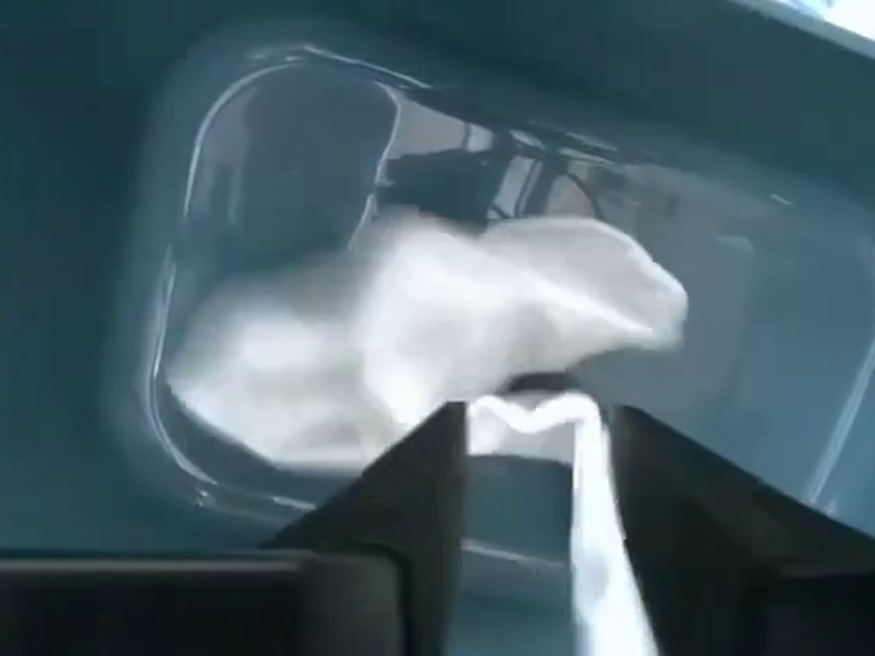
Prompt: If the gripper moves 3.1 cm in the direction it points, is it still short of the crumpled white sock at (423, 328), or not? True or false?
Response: true

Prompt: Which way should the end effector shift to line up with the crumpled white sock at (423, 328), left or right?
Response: left

